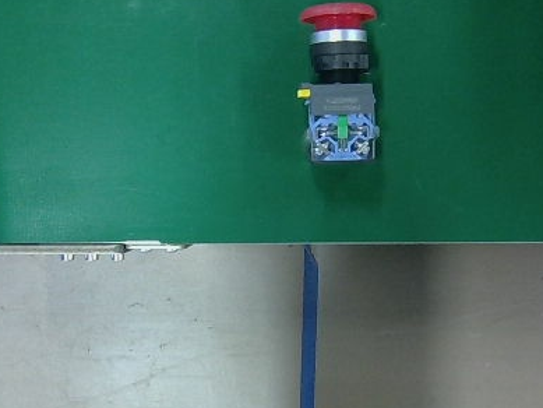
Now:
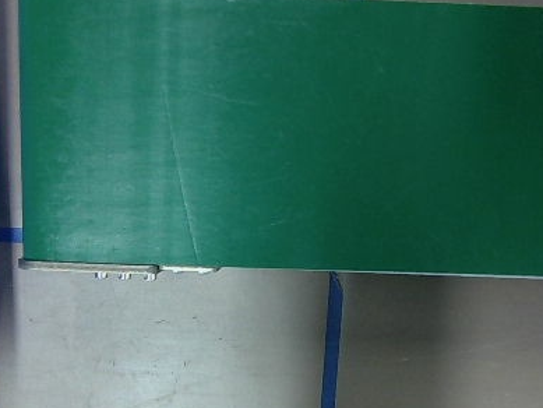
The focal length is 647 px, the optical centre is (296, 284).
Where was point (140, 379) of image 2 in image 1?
[116, 364]
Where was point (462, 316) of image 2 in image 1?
[440, 287]
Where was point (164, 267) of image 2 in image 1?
[131, 246]
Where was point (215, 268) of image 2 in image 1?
[185, 245]
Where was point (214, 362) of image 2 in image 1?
[191, 344]
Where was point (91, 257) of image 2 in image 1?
[55, 238]
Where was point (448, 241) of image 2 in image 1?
[420, 207]
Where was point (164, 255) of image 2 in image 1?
[131, 232]
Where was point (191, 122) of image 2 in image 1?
[153, 95]
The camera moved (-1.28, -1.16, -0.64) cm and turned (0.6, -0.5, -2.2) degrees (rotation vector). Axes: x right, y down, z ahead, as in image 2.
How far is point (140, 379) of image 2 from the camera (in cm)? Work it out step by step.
In image 1: (116, 364)
Lens distortion: small
Without the rotation = (116, 364) rotated by (-0.6, 0.5, 2.2) degrees = (119, 364)
Shift in x = 119 − 140 = -21 px
Pixels from centre = 119 − 296 = -177 px
Depth = (focal length × move right − pixels from centre × move ahead) / shift = (647 × (-1.28) − (-177) × (-0.64)) / (-21) = (-828.16 − 113.28) / (-21) = -941.44 / (-21) = 44.8 cm
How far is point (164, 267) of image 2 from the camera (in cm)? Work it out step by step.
In image 1: (131, 246)
Lens distortion: small
Without the rotation = (131, 246) rotated by (-0.6, 0.5, 2.2) degrees = (139, 247)
Shift in x = 139 − 164 = -25 px
Pixels from centre = 139 − 296 = -157 px
Depth = (focal length × move right − pixels from centre × move ahead) / shift = (647 × (-1.28) − (-157) × (-0.64)) / (-25) = (-828.16 − 100.48) / (-25) = -928.64 / (-25) = 37.1 cm
